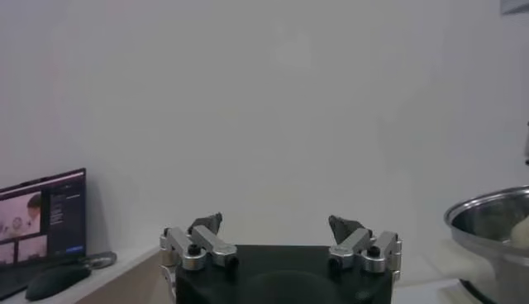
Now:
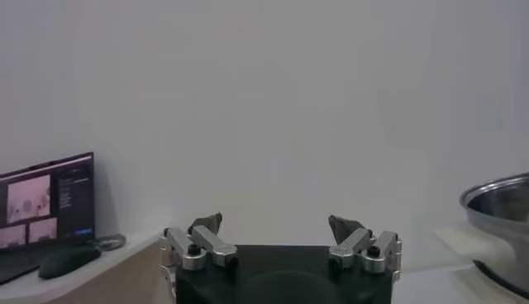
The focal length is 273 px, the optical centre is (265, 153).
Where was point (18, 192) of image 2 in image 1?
[8, 208]
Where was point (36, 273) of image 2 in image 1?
[23, 294]
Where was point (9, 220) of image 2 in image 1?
out of view
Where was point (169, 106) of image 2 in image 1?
[162, 122]
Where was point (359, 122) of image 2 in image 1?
[350, 138]
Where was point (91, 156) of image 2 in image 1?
[83, 172]
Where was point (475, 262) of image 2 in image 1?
[461, 280]
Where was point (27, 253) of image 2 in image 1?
[15, 272]
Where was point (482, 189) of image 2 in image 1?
[465, 206]
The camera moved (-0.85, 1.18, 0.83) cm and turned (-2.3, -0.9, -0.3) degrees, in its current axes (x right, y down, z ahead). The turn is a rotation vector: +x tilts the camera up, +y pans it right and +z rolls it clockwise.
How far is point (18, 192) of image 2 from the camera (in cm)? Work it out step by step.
Match in image 1: (8, 208)
Lens distortion: small
Without the rotation = (8, 208) rotated by (2.3, 0.9, 0.3) degrees = (17, 195)
Shift in y = 195 - 192 = 3 px, too small to triangulate
Depth by eye ≈ 81.4 cm
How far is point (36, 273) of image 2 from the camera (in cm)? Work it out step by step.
Match in image 1: (23, 294)
Lens distortion: small
Without the rotation = (23, 294) rotated by (2.3, 0.9, 0.3) degrees = (34, 277)
Shift in y = 277 - 273 = 4 px, too small to triangulate
Depth by eye ≈ 54.7 cm
